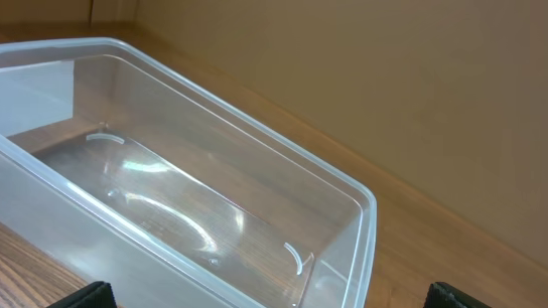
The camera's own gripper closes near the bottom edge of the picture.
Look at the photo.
Q: fingertips—the container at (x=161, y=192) distance? (in centimetres) No need to be exact.
A: about 27 cm
